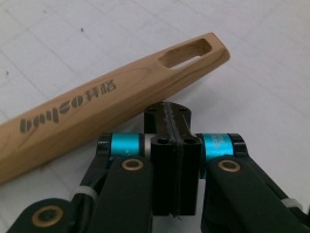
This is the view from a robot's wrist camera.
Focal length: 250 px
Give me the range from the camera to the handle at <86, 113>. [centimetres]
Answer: 9.8 cm
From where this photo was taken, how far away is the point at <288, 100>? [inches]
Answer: 5.1 in
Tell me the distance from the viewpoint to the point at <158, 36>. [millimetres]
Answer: 145 mm
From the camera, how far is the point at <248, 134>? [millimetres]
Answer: 119 mm
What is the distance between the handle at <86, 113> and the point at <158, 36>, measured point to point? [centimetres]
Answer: 7.1 cm
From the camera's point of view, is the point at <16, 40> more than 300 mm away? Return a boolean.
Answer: false
